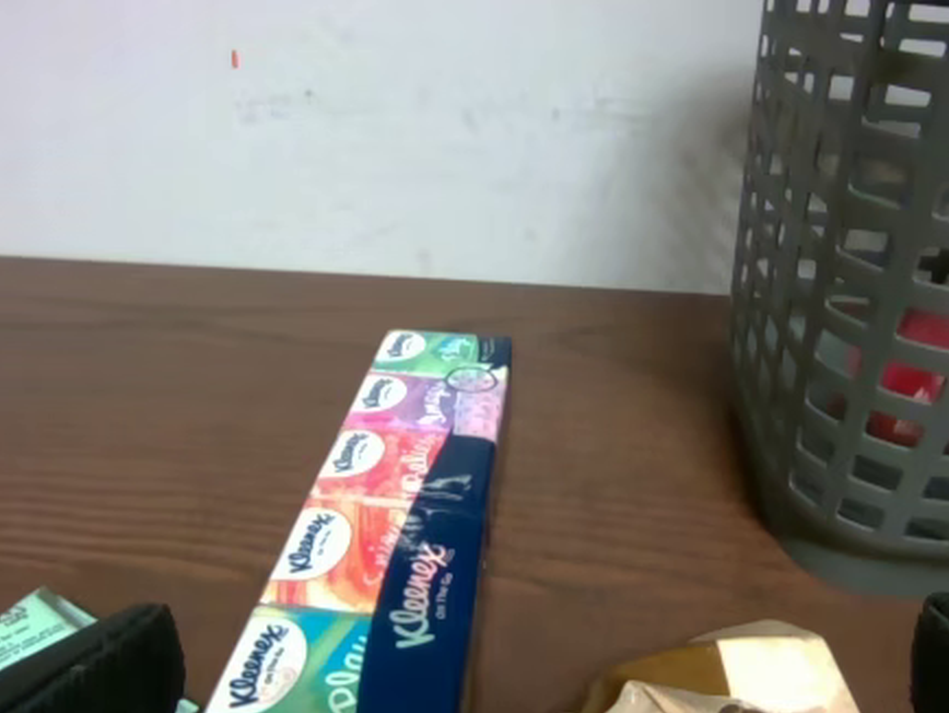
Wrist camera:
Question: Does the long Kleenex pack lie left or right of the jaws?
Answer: Left.

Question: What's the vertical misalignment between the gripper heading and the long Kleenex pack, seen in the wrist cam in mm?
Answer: 103 millimeters down.

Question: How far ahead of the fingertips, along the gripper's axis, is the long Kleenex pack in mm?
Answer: 75 millimeters.

